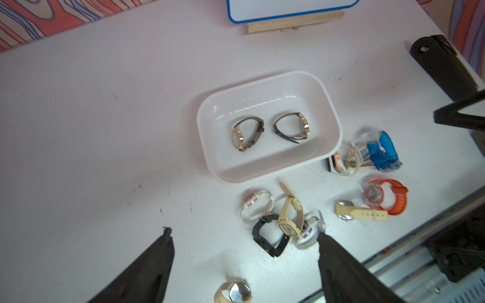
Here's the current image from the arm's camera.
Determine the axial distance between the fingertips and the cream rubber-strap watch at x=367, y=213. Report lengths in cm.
~14.1 centimeters

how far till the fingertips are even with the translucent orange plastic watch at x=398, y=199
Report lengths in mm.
~190 millimeters

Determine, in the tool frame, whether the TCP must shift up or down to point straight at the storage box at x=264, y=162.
down

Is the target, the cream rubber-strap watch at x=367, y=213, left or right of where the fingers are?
right

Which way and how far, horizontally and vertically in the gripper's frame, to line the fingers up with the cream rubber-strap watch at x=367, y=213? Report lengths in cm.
right 20.5 centimeters / down 12.7 centimeters

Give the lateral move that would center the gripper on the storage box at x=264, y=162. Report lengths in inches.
right 1.8 inches

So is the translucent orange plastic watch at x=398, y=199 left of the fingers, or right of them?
right

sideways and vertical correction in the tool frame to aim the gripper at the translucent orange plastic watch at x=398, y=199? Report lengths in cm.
right 30.4 centimeters / down 14.4 centimeters

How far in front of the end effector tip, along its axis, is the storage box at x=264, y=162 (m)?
~0.233 meters

